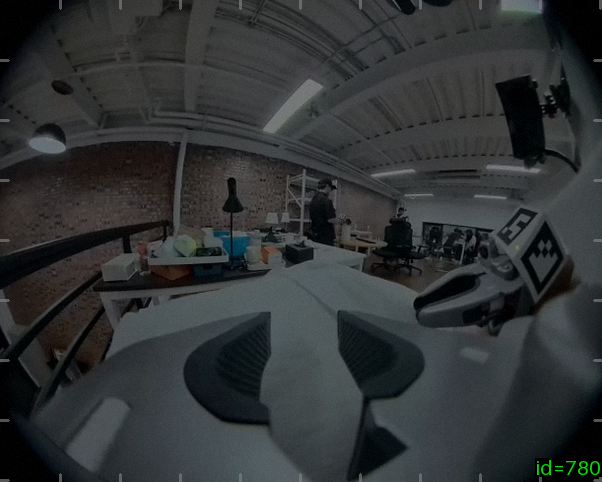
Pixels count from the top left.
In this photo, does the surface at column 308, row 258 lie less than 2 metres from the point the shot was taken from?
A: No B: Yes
B
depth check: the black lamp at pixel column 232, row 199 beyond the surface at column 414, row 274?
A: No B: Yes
A
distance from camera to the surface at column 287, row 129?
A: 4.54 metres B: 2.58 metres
B
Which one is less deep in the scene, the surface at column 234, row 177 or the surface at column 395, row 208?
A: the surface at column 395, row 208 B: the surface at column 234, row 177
B
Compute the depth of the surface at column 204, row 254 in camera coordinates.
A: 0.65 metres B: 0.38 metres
A
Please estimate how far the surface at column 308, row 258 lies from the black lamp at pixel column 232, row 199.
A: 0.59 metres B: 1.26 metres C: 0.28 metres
A
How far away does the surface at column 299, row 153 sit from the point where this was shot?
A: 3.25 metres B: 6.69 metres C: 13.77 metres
A
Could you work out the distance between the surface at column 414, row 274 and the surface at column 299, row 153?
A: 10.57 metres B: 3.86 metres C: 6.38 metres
B
